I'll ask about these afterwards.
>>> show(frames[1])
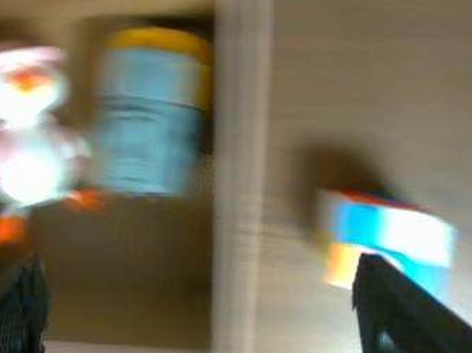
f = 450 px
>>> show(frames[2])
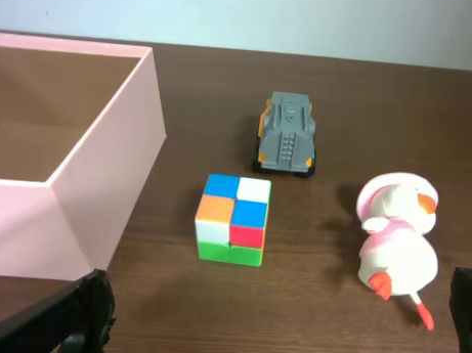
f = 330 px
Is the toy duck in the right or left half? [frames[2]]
right
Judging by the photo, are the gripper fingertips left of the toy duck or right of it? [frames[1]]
right
